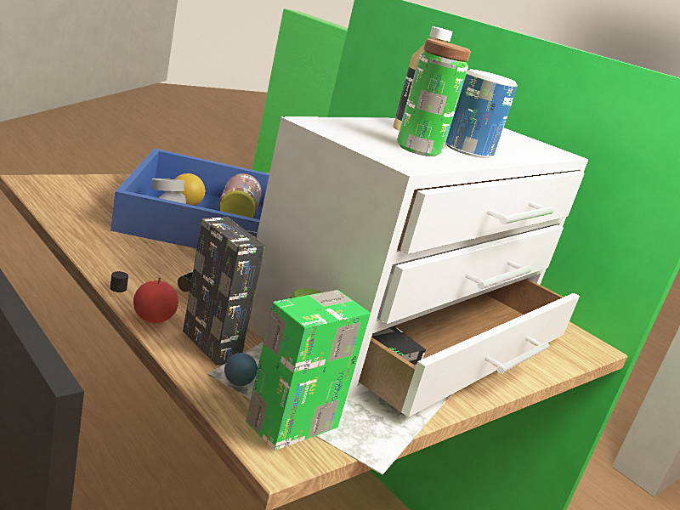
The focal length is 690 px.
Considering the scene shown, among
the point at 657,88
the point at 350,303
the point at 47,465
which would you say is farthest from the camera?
the point at 657,88

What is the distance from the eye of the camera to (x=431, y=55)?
864 millimetres

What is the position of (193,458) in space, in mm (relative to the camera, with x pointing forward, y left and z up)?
(1695, 360, -500)

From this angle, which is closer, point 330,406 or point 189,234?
point 330,406

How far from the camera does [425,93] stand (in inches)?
34.44

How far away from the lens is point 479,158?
38.46 inches

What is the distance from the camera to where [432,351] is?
105.0 centimetres

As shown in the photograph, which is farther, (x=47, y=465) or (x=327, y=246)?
(x=327, y=246)

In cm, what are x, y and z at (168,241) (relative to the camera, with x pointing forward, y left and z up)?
(123.4, 30.6, 2.4)

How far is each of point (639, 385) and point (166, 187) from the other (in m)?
2.083

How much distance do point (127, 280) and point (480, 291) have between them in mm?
542

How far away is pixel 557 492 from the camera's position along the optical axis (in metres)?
1.391

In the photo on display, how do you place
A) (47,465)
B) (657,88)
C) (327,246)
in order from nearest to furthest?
(47,465) < (327,246) < (657,88)

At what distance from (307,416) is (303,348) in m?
0.104

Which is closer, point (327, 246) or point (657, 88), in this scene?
point (327, 246)

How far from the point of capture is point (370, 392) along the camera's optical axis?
0.944 m

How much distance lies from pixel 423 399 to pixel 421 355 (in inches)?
4.51

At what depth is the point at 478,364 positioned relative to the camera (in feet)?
3.216

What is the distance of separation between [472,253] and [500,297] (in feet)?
1.122

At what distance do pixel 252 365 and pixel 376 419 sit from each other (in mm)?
173

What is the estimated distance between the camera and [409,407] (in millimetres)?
875

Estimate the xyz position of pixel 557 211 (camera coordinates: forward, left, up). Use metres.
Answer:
(1.143, -0.359, 0.072)

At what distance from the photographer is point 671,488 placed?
2.058 metres
